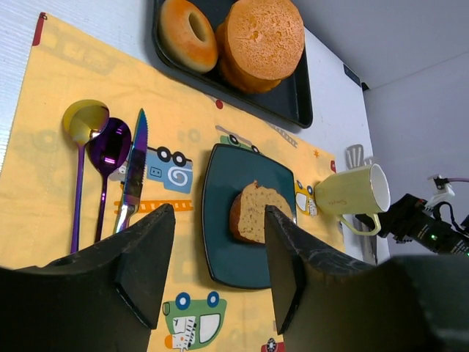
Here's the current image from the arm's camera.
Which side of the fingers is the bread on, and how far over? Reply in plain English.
My estimate is 4.1 centimetres to the right.
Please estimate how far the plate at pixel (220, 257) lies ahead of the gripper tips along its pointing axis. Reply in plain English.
Roughly 6.1 centimetres ahead of the tips.
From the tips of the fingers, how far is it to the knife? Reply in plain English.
About 18.3 centimetres from the knife.
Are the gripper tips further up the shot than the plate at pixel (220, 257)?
Yes.
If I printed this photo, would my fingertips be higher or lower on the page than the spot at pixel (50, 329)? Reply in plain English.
The fingertips are higher in the photo.
